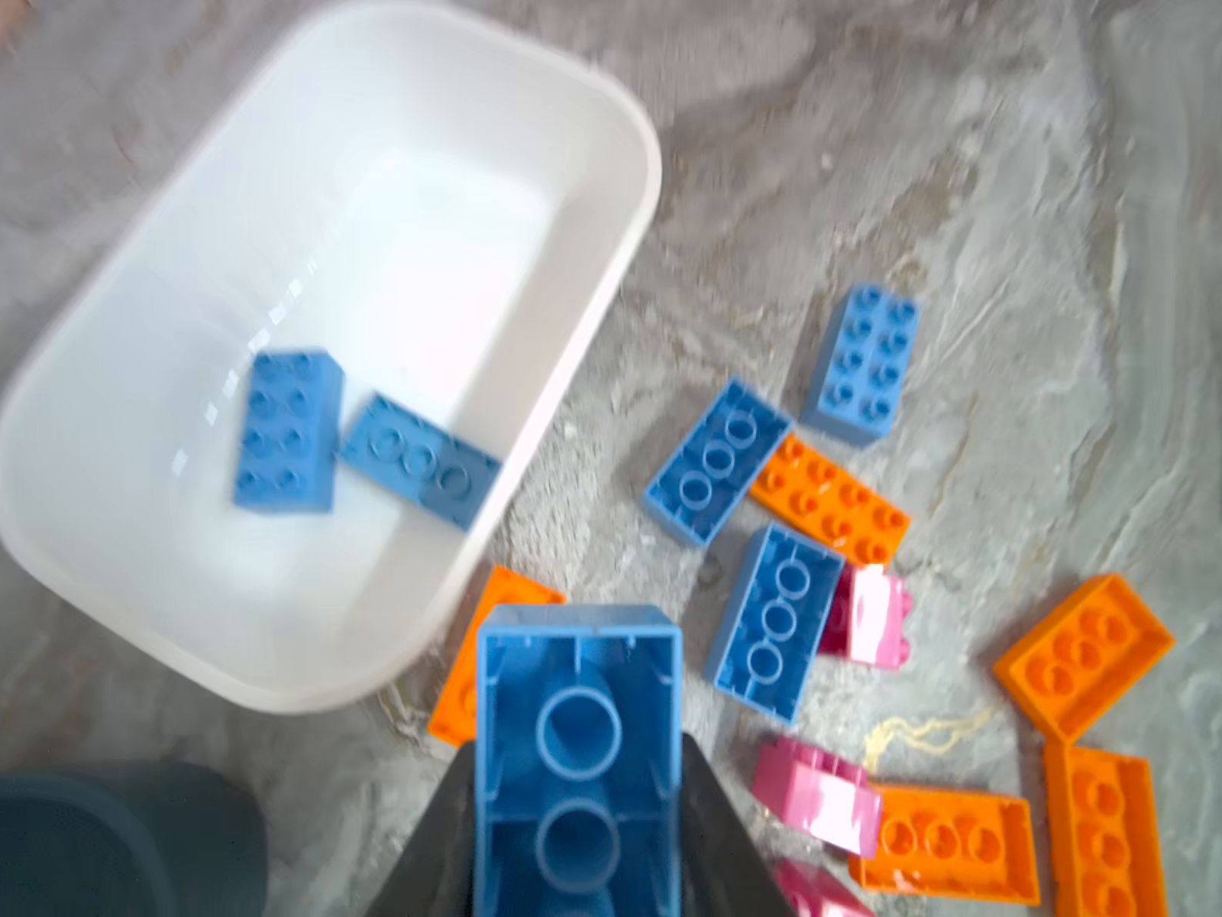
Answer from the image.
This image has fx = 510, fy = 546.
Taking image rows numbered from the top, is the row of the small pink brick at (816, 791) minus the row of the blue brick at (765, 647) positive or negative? positive
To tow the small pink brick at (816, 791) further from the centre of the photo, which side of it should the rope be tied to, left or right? right
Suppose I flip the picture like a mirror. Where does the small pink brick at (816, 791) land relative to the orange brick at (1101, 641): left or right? right
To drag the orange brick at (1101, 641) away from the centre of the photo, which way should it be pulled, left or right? right
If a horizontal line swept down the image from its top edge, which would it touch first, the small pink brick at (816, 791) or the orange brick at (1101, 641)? the orange brick
